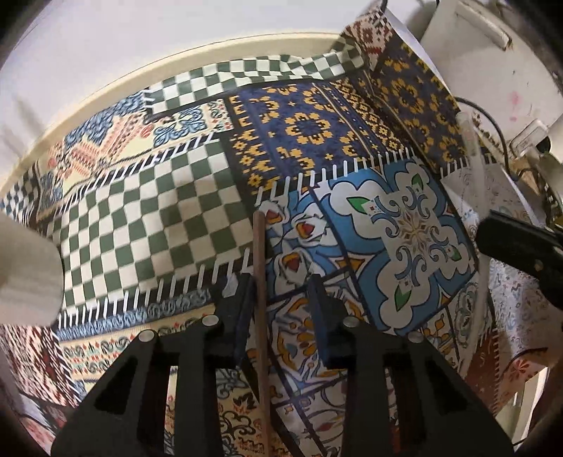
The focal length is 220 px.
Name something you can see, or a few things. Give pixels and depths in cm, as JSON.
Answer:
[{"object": "patchwork-patterned tablecloth", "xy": [148, 225], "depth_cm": 13.1}, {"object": "brown wooden chopstick", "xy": [261, 302], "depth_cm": 12.0}]

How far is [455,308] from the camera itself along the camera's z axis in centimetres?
12.9

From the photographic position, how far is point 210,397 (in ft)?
0.15

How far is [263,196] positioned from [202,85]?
14.3 cm

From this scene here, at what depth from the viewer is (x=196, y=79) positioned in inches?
6.73

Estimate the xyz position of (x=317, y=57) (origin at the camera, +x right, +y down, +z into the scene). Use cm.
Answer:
(4.2, -20.2, 19.7)

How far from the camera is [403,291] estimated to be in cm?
13.2

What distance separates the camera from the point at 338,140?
17.2 cm

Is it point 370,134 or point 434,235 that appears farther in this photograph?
point 370,134

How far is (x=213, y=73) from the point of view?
17.5 cm

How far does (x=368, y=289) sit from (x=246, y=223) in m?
0.09

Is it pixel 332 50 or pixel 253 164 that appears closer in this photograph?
pixel 253 164

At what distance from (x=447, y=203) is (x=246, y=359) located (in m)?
0.22

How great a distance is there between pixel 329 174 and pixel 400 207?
6.4 centimetres

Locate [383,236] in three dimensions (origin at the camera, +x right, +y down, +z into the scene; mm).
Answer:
(73, 7, 143)

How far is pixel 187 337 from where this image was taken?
66mm

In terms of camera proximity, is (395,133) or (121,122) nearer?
(121,122)

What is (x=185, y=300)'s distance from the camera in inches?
4.66
